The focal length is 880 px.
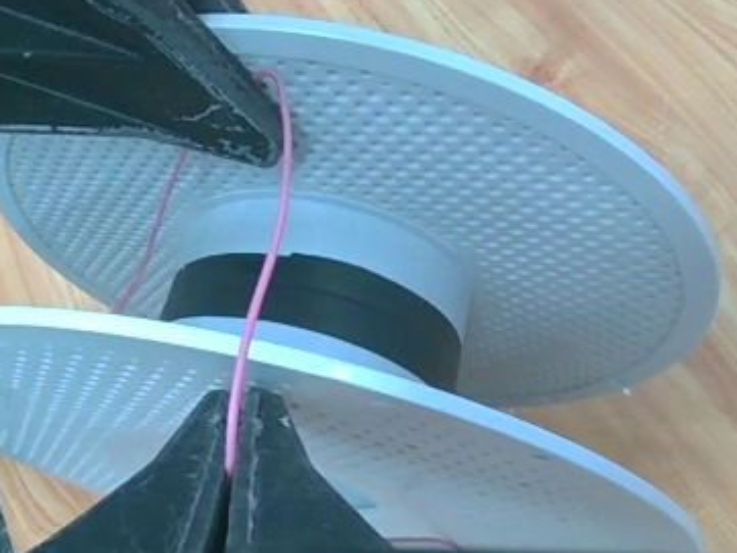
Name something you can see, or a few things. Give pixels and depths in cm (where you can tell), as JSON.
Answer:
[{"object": "wire", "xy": [266, 274]}, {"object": "spool", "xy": [476, 170], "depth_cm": 18.1}]

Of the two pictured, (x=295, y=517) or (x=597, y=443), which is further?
(x=597, y=443)

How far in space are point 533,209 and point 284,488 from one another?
0.357 feet

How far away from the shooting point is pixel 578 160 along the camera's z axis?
0.571 ft

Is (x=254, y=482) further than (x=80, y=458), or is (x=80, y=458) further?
(x=80, y=458)

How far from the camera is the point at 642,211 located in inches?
7.24

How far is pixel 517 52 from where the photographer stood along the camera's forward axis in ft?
1.274

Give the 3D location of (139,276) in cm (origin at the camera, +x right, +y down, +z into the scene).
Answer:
(-6.0, 0.0, 22.6)

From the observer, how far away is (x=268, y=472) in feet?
0.333

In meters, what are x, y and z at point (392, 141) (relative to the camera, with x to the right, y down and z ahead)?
(0.004, -0.027, 0.178)

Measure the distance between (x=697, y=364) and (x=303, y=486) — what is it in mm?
248

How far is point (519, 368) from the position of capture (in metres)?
0.242

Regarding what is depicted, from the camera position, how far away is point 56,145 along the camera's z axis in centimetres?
18.9

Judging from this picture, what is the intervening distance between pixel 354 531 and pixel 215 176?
0.120 m

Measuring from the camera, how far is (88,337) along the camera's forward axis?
13.8 centimetres

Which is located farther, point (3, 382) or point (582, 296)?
point (582, 296)

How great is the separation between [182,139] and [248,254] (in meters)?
0.029

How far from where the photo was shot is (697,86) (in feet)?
1.188
